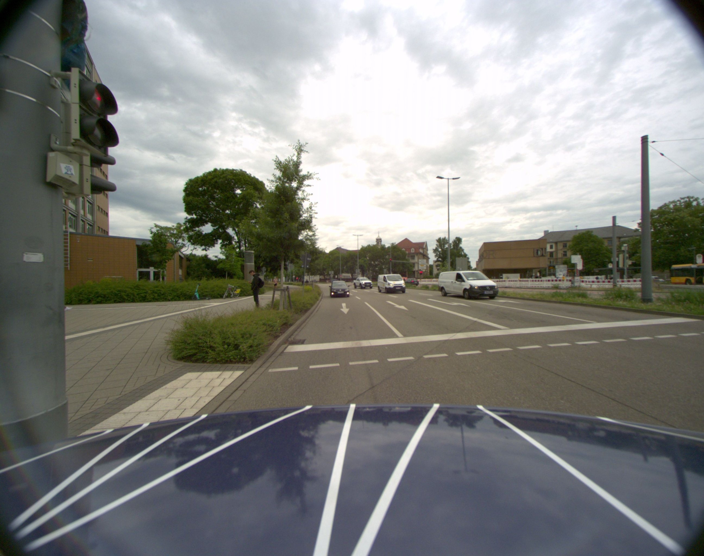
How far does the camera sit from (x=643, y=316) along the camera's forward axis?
8.36 m

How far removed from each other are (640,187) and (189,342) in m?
17.1

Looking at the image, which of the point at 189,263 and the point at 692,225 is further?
the point at 692,225

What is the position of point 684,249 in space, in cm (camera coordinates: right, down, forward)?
(7808, -738, 5829)

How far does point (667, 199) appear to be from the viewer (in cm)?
6285

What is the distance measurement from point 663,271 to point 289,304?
394 feet

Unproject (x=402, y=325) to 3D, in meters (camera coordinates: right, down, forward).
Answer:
(1.64, 1.50, 8.36)

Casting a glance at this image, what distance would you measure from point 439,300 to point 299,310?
30.2 ft

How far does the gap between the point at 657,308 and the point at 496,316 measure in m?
6.36

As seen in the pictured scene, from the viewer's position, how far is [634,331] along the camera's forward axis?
6442mm

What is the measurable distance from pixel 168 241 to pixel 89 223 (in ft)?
114

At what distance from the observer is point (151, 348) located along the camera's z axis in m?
5.79

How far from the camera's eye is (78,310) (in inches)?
509

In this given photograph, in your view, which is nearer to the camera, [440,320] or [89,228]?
[440,320]

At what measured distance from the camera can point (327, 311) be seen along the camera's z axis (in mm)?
13134

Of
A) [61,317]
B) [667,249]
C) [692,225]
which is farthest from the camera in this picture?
[667,249]

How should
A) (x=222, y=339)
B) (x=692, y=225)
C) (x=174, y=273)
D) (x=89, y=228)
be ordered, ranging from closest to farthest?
(x=222, y=339)
(x=174, y=273)
(x=89, y=228)
(x=692, y=225)

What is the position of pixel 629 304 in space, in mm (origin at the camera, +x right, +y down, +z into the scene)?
(10693, 916, 9561)

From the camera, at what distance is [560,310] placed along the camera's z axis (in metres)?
10.1

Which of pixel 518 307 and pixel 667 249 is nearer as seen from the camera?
pixel 518 307

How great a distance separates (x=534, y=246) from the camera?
4057cm

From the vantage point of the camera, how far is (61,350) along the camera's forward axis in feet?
18.3

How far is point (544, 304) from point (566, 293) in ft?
5.05
